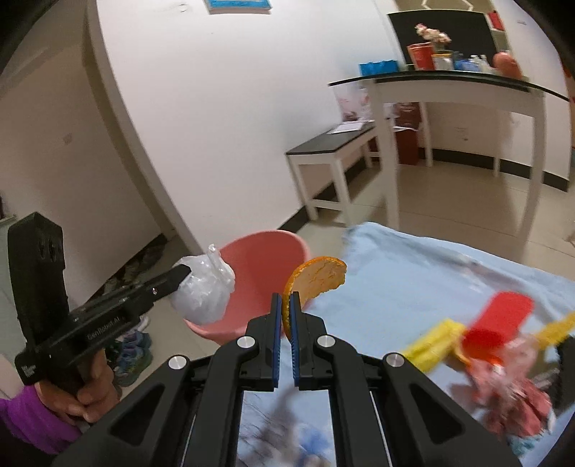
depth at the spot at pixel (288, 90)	1.018 m
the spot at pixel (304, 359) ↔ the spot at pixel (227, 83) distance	1.071 m
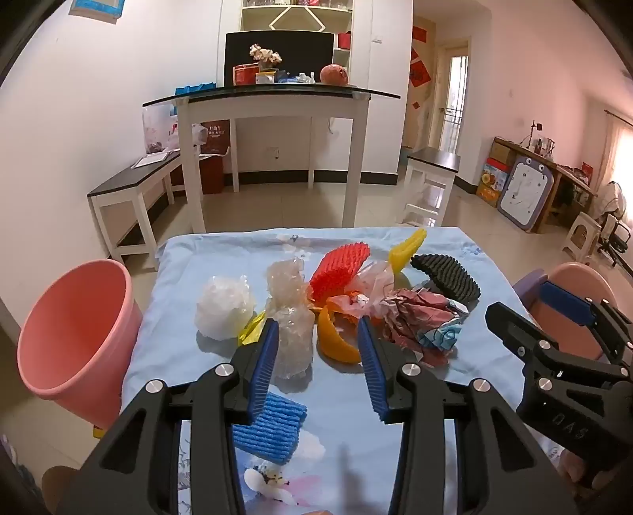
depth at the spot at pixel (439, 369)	0.200 m
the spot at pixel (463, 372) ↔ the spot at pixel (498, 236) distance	1.943 m
